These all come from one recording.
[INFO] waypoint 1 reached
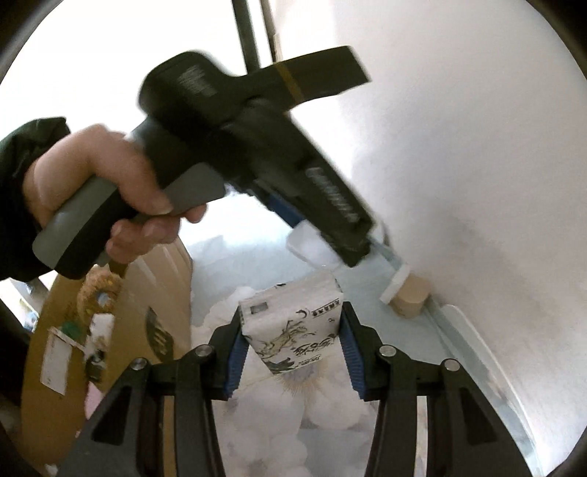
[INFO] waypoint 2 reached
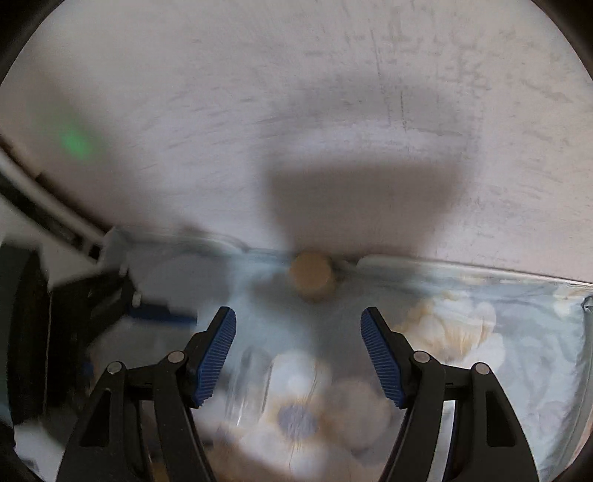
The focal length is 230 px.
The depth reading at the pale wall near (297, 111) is 6.9 centimetres.
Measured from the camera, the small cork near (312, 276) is 17.2 centimetres away.
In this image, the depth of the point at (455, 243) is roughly 11.2 centimetres.
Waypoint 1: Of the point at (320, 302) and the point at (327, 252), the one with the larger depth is the point at (327, 252).
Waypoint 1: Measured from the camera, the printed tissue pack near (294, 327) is 9.8 centimetres away.
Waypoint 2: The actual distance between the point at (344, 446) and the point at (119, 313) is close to 20.1 centimetres.
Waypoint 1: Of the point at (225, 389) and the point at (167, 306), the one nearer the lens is the point at (225, 389).
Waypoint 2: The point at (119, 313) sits 13.3 centimetres from the camera.
